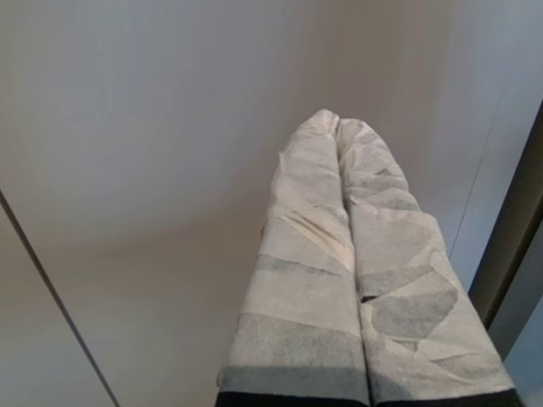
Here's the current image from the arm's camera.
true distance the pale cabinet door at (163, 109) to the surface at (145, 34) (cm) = 6
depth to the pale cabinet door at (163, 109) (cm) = 41
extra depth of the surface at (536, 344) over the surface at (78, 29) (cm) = 62
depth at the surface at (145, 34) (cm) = 36
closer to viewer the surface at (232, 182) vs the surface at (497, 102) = surface at (232, 182)
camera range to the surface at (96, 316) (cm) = 55
